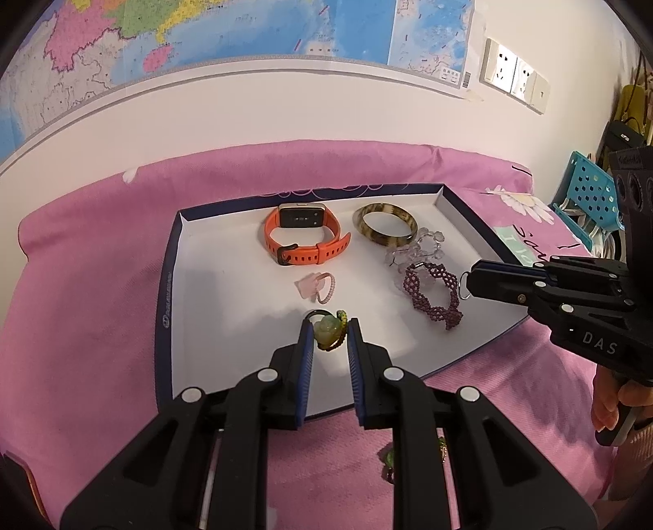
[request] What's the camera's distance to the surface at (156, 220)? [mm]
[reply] 236 mm
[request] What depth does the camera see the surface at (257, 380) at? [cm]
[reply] 7.5 cm
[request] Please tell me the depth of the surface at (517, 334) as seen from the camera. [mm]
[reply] 172 mm
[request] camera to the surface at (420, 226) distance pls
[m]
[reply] 0.259 m
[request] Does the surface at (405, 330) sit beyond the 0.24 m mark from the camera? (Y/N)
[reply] N
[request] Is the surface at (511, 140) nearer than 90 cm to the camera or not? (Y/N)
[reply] Y
